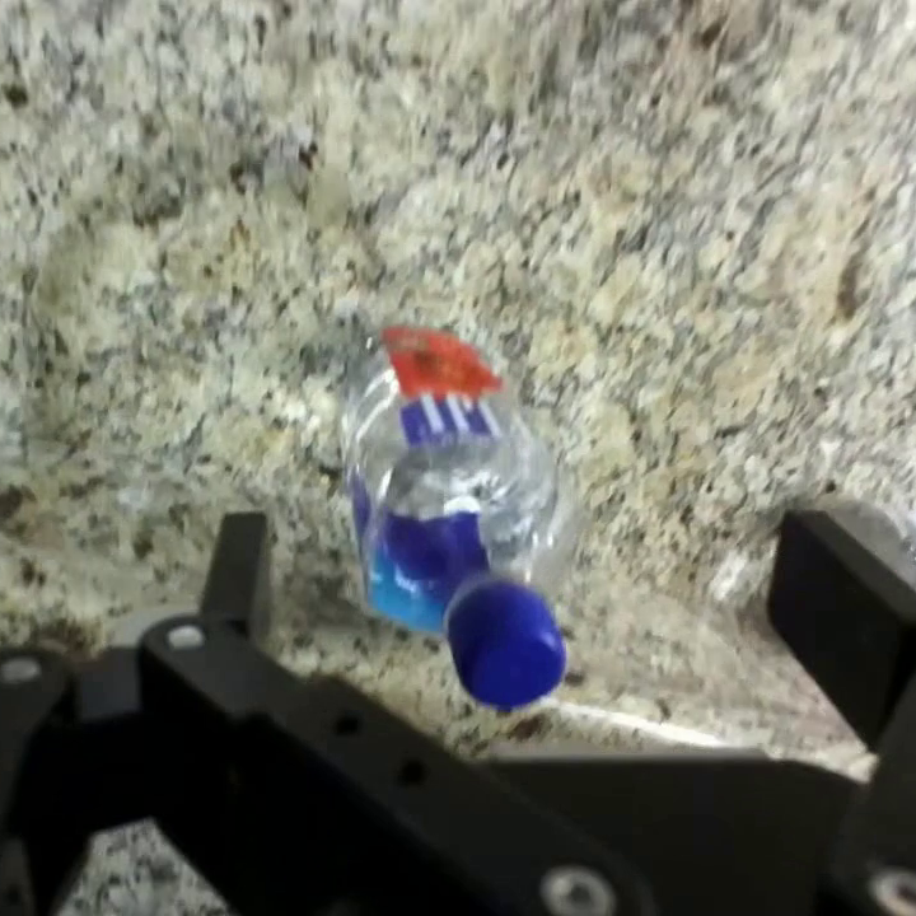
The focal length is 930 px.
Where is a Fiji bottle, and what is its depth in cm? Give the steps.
Position in the image: (449, 509)
Opposite edges: (355, 529), (558, 508)
Span in the image = √((558 - 355)² + (529 - 508)²) = 204 px
Real span ≈ 6.8 cm
Depth = focal length · real span / span in the image = 930 · 6.8 / 204 = 31.0 cm
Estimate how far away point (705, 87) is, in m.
0.356
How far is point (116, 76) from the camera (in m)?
0.337
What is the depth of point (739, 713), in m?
0.379
